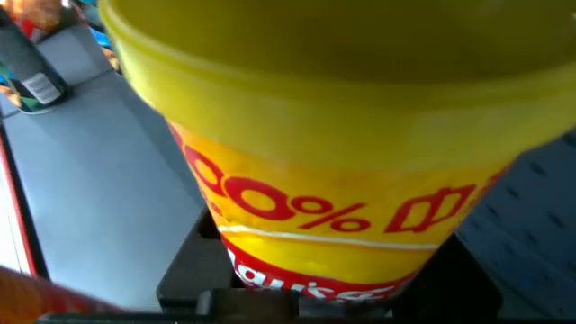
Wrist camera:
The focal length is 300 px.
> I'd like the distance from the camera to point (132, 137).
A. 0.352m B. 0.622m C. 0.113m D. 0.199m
A
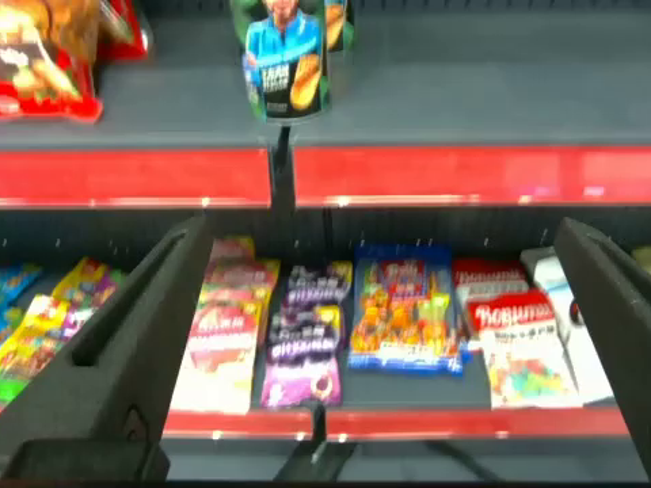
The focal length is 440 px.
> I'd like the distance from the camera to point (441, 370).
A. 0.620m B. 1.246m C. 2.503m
A
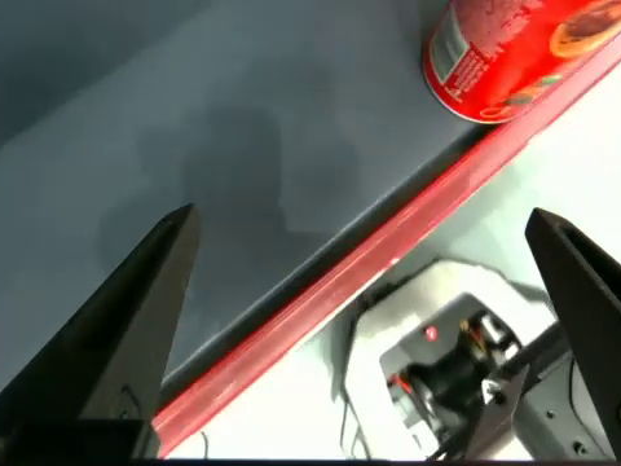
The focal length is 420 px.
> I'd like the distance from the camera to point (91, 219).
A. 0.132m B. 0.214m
B
